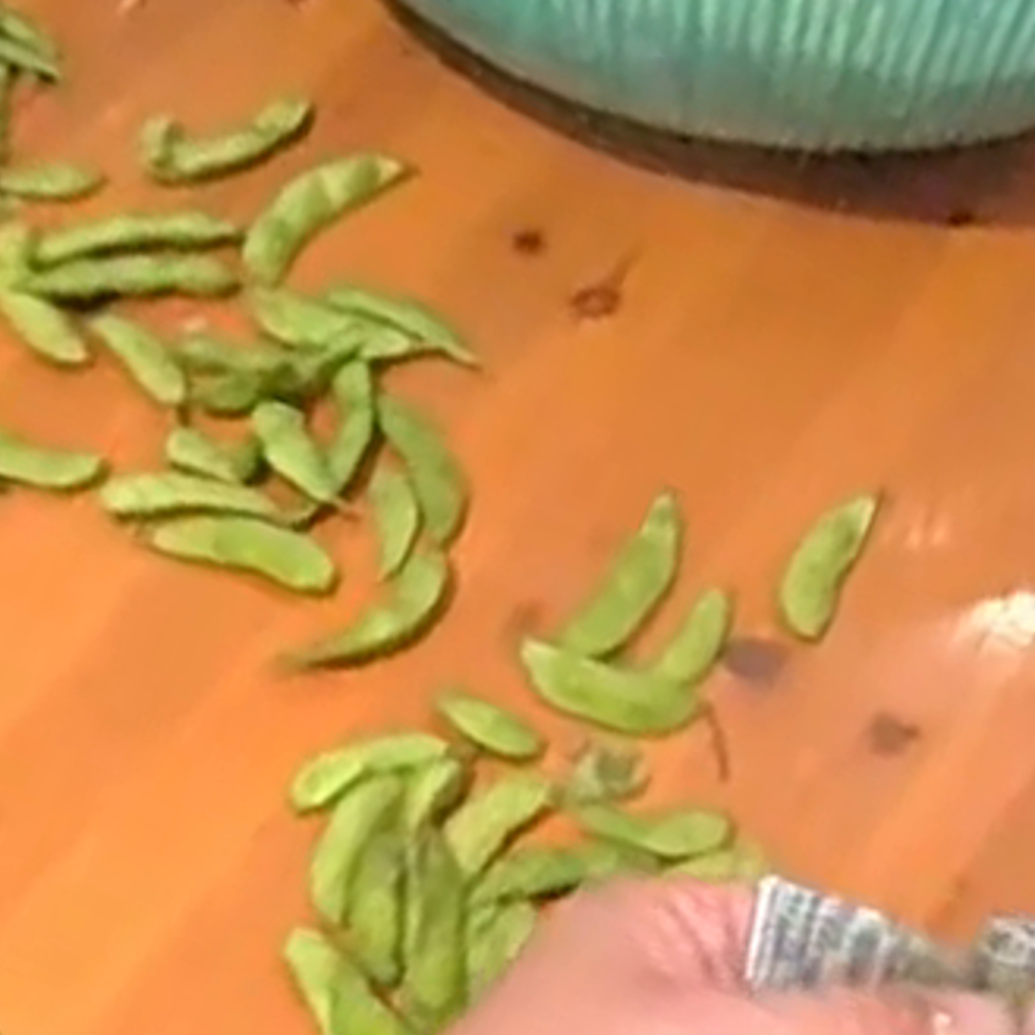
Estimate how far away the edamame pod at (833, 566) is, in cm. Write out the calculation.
Edges: (863, 493), (800, 638)
Actual size ≈ 4.2 cm
Apparent size = √((863 − 800)² + (638 − 493)²) = 158 px
Focal length ≈ 2070 px
Distance = focal length × actual size ÷ apparent size = 2070 × 4.2 ÷ 158 = 55.0 cm
